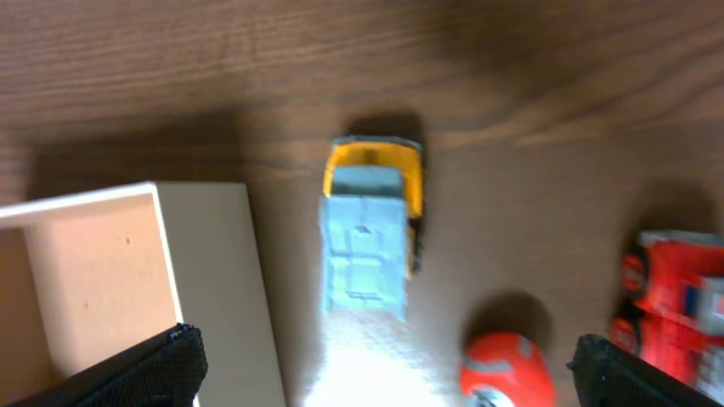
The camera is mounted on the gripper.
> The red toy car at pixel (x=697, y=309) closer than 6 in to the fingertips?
No.
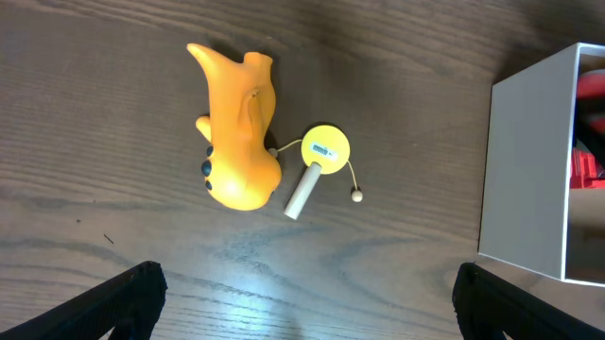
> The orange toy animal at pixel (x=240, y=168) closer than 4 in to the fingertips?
No.
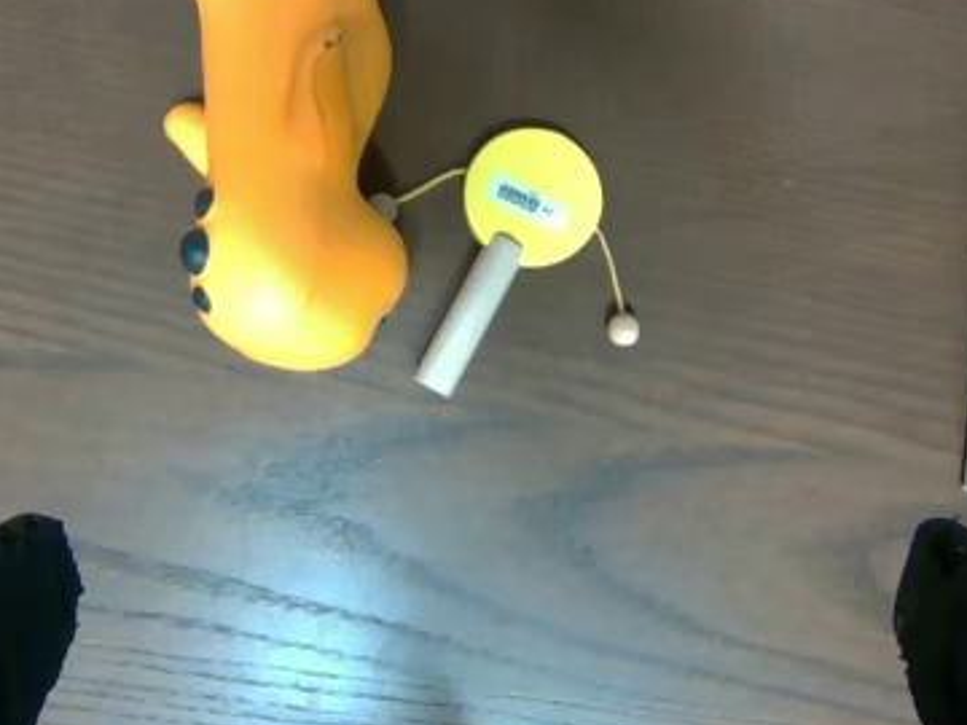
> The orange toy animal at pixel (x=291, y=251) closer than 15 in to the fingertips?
Yes.
